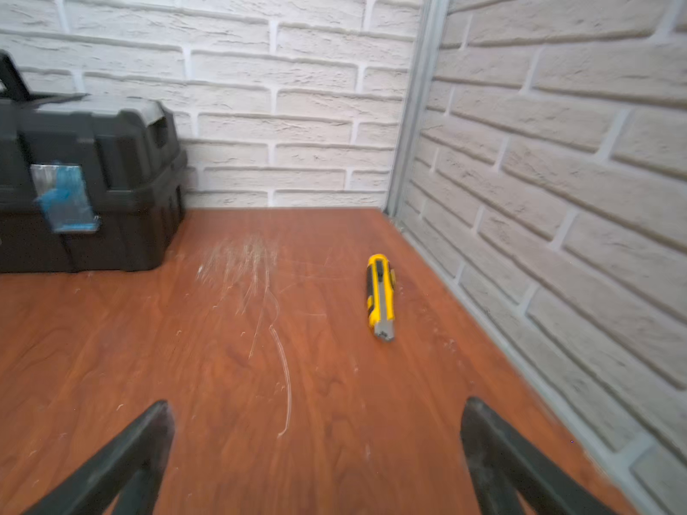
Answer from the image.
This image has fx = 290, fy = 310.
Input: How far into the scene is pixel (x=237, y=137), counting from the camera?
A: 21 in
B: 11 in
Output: A
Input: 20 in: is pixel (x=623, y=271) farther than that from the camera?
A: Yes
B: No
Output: B
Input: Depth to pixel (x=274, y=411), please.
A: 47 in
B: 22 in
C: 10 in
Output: C
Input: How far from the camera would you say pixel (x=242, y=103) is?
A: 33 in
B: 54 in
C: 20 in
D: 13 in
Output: C
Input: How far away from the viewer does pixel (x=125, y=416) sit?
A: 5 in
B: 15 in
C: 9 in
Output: C
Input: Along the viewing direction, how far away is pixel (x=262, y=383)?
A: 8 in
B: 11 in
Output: B
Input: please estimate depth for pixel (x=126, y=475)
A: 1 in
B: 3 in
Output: B
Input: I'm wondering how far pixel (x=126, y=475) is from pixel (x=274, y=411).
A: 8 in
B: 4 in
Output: A
